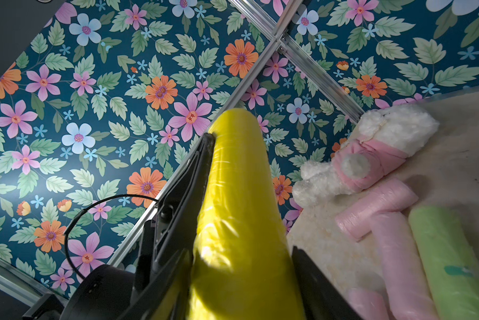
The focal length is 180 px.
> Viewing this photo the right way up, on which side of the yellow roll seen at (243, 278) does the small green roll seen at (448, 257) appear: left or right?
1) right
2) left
1)
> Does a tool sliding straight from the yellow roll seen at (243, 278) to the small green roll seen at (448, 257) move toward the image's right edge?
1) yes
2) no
1)
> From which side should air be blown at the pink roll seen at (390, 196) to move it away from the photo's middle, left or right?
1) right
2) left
2)
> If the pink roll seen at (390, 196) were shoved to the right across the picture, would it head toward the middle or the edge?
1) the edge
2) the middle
1)
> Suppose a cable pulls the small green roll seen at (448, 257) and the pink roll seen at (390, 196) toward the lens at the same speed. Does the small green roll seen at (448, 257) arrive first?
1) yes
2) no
1)
